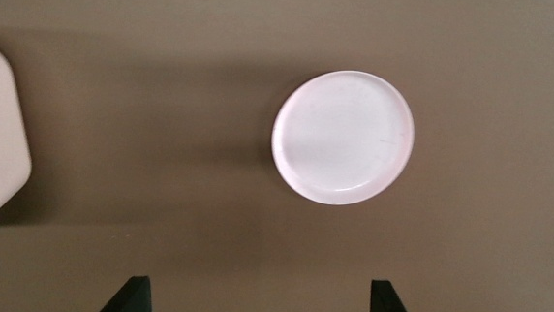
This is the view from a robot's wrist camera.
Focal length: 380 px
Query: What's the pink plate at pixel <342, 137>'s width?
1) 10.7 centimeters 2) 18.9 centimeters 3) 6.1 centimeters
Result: 2
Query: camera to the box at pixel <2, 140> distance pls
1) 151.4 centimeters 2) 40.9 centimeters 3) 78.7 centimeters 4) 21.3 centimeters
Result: 2
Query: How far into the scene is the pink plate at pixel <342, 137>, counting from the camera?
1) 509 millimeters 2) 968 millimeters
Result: 1
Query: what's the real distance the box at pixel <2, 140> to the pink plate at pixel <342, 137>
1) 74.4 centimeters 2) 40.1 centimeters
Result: 2
